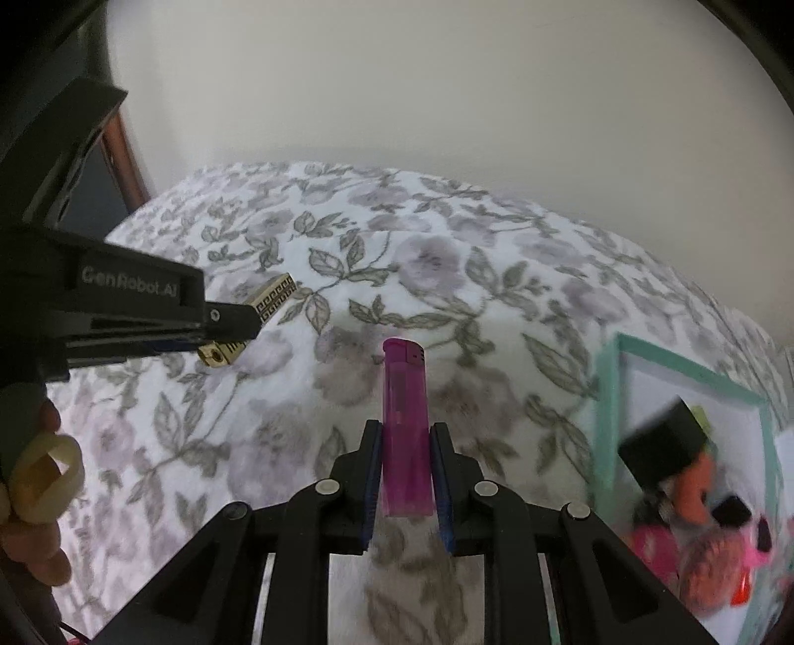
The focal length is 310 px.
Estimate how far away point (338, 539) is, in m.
0.07
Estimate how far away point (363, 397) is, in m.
0.19
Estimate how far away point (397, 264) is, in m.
0.26
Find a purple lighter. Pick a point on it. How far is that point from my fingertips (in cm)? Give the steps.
Where the fingertips would meet: pixel (404, 433), depth ≈ 12.9 cm
Purple lighter: pixel (406, 424), depth ≈ 11.9 cm
Forward = object depth − fingertip depth = 11.9 − 12.9 = -1.0 cm
Right of the fingertips ≈ 0.1 cm
Down from the fingertips ≈ -0.7 cm
Straight-line distance = √(forward² + right² + down²) = √((-1.0)² + 0.1² + (-0.7)²) = 1.2 cm
